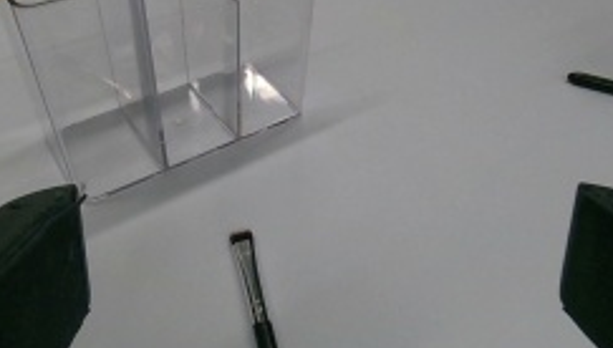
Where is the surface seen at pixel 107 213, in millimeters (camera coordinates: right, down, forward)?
(-91, 18, 244)

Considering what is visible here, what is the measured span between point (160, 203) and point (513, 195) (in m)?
0.170

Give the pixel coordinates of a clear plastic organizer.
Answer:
(152, 51)

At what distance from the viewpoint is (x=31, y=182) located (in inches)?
9.97

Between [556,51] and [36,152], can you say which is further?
[556,51]

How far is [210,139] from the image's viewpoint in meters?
0.268

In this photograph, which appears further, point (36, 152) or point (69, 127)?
point (36, 152)

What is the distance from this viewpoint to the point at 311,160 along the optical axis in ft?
0.916

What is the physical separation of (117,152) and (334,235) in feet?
0.340

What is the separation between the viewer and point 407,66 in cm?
34.3

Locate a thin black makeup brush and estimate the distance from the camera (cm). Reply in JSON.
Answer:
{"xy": [271, 344], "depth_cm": 20.4}

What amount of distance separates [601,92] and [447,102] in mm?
98

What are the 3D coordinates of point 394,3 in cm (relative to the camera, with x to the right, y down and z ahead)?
(6.2, -12.2, 39.7)

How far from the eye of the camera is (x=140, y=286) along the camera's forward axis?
219mm

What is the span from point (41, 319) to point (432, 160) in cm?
23.5

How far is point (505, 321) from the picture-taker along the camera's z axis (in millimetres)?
224

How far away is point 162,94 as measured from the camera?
0.232m

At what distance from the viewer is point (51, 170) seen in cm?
26.0

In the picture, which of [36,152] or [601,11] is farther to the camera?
[601,11]
